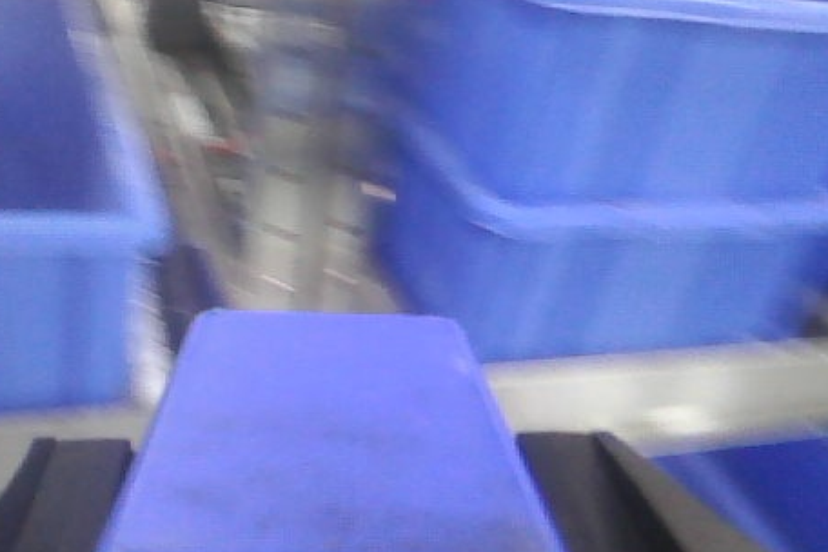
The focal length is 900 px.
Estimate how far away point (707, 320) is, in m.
0.756
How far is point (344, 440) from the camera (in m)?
0.097
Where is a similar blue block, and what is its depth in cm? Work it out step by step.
Location: (324, 483)
Edge pixels: (113, 513), (547, 513)
Apparent size = 547 − 113 = 434 px
True size ≈ 4.1 cm
Depth = focal length × true size / apparent size = 900 × 4.1 / 434 = 8.5 cm
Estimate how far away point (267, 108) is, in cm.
66.1
